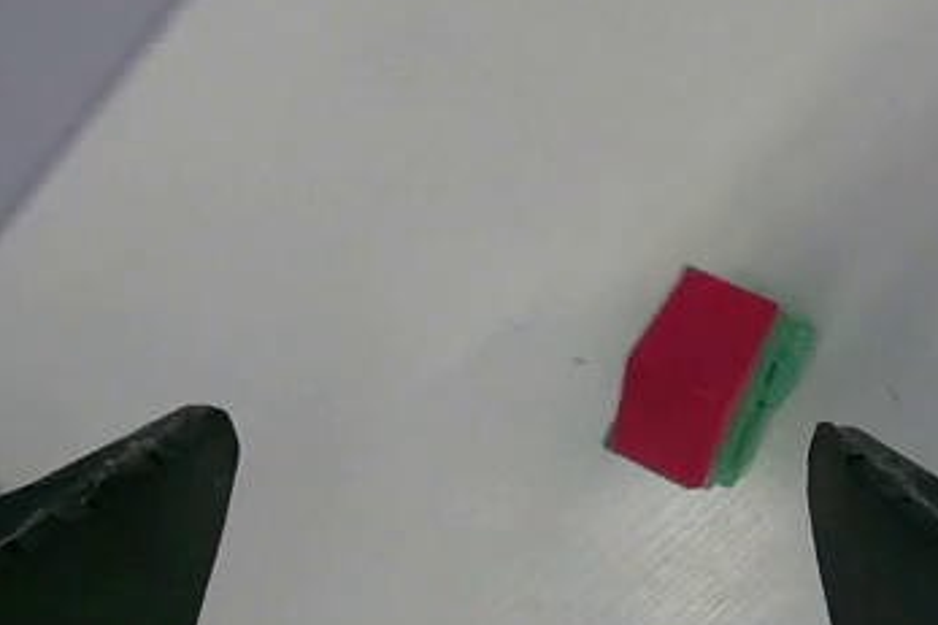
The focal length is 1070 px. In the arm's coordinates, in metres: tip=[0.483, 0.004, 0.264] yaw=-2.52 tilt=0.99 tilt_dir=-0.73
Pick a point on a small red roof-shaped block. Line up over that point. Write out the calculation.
Small red roof-shaped block: pixel (698, 353)
Where the gripper would land: (711, 425)
Offset right in the picture ≈ -0.003 m
Offset up in the picture ≈ 0.020 m
Picture right, in the arm's axes = (cos(yaw), sin(yaw)) = (cos(-2.52), sin(-2.52)) = (-0.813, -0.582)
Picture up, in the arm's axes = (-sin(yaw), cos(yaw)) = (0.582, -0.813)
Move = offset right × picture right + offset up × picture up = -0.003 × (-0.813, -0.582) + 0.020 × (0.582, -0.813) = (0.014, -0.015) m
New position = tip + move = (0.483, 0.004) + (0.014, -0.015) = (0.497, -0.011) m
Length of the move = √(0.014² + (-0.015)²) = 0.021 m
Already lined up (within 0.02 m)? 0.021 ≥ 0.02, so no
